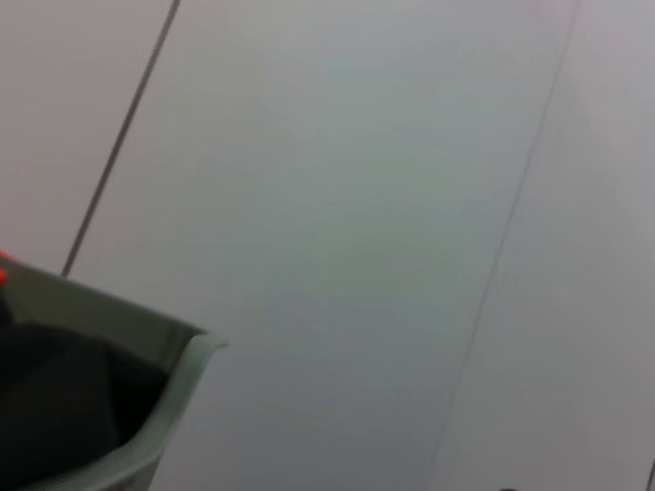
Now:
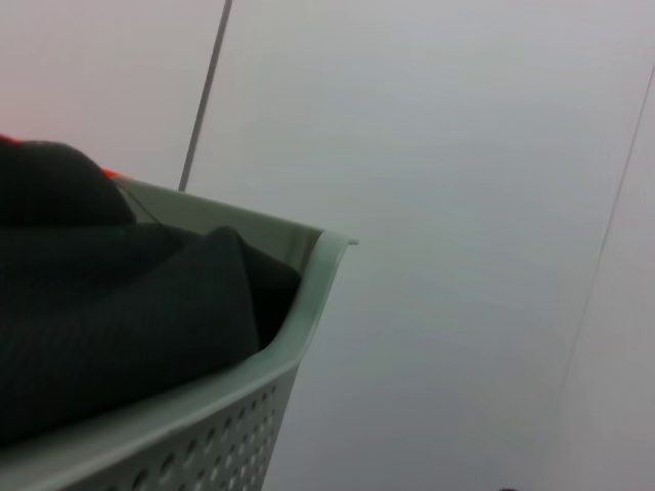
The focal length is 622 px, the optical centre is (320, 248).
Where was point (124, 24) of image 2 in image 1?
[30, 105]
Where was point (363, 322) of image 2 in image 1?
[238, 412]
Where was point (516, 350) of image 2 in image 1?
[382, 446]
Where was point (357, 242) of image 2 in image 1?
[240, 332]
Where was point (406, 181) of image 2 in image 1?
[292, 277]
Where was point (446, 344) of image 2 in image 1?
[317, 437]
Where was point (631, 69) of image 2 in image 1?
[496, 197]
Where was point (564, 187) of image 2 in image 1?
[433, 295]
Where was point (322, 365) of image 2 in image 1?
[192, 454]
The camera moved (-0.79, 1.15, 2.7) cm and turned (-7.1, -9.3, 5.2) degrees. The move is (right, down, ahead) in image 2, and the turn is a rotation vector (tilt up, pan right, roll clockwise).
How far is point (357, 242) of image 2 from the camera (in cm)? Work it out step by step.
In image 1: (240, 332)
Lens distortion: small
Corrected for the turn = (240, 332) rotated by (7.1, 9.3, -5.2) degrees = (346, 256)
Disparity in y = 256 - 242 = 14 px
Pixels from centre = 256 - 248 = 8 px
Depth = (focal length · move down - pixels from centre · move ahead) / disparity = (622 · 1.15 - 8 · 2.7) / 14 = (715.3 - 21.6) / 14 = 693.7 / 14 = 49.6 cm
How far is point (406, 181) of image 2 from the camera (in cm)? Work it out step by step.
In image 1: (292, 277)
Lens distortion: small
Corrected for the turn = (292, 277) rotated by (7.1, 9.3, -5.2) degrees = (393, 198)
Disparity in y = 198 - 181 = 17 px
Pixels from centre = 198 - 248 = -50 px
Depth = (focal length · move down - pixels from centre · move ahead) / disparity = (622 · 1.15 - (-50) · 2.7) / 17 = (715.3 - (-135)) / 17 = 850.3 / 17 = 50.0 cm
